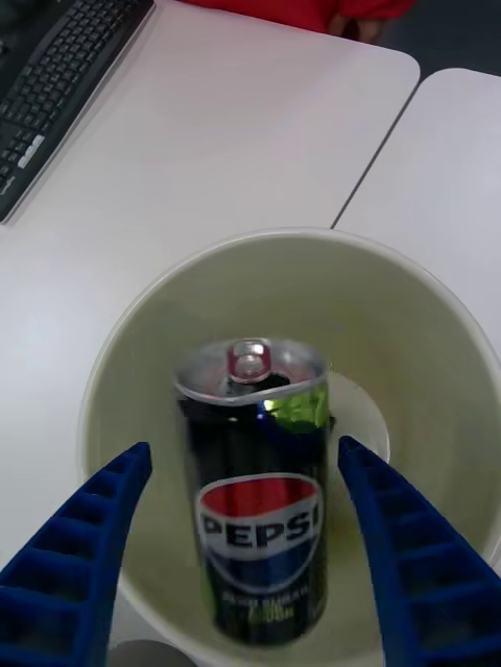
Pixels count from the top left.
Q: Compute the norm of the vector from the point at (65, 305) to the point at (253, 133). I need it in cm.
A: About 32.8 cm.
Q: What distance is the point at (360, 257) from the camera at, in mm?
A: About 213 mm.
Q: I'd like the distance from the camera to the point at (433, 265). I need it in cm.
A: About 43.0 cm.
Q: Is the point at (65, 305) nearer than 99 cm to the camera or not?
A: Yes.
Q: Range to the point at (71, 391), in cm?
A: About 47.6 cm.
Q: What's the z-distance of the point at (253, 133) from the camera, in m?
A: About 0.533 m.
